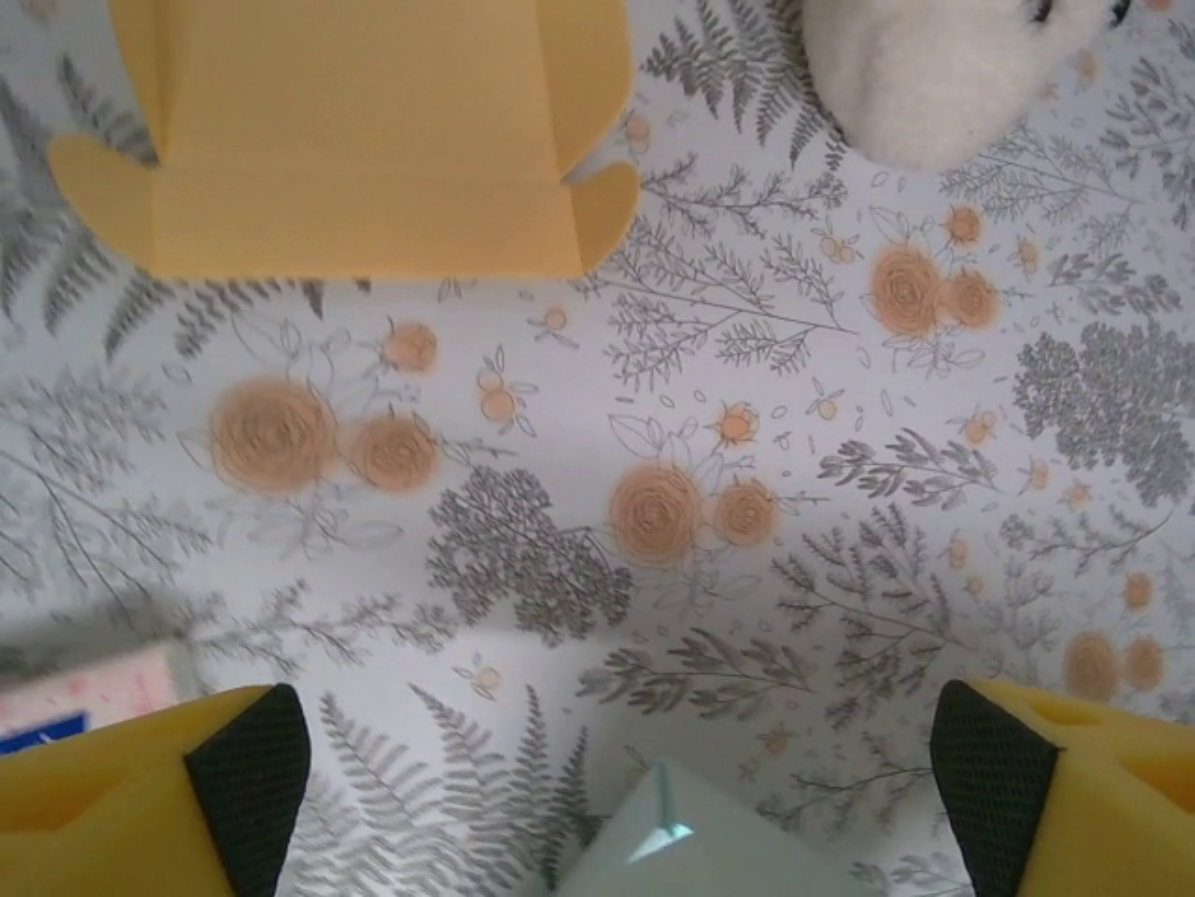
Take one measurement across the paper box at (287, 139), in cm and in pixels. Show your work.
Actual size ≈ 17.5 cm
Endpoints: (56, 139), (598, 139)
Size in pixels = 598 − 56 = 542 px
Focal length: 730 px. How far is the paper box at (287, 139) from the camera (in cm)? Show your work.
Distance from the camera = focal length × actual size / size in pixels = 730 × 17.5 / 542 = 23.6 cm
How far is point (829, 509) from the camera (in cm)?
32.8
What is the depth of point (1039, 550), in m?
0.371
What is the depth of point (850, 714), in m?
0.323
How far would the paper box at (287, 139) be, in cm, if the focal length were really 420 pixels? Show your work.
Distance from the camera = focal length × actual size / size in pixels = 420 × 17.5 / 542 = 13.6 cm
